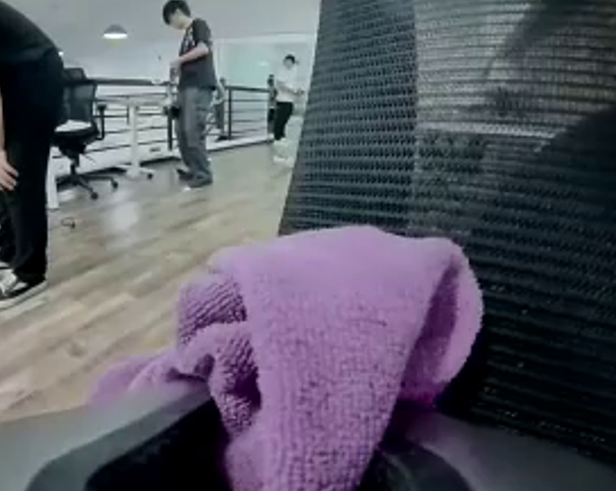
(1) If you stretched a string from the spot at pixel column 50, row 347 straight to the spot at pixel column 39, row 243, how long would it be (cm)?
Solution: ~49.3 cm
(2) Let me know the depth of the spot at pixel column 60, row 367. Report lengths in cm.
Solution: Looks like 87.5 cm.
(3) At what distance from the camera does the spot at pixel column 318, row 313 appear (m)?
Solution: The spot at pixel column 318, row 313 sits about 0.076 m away.
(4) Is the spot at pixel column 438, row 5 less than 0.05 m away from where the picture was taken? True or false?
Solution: False.
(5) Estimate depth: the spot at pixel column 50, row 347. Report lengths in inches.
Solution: Maybe 37.1 in.
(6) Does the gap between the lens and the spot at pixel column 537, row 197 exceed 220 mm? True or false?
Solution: False.
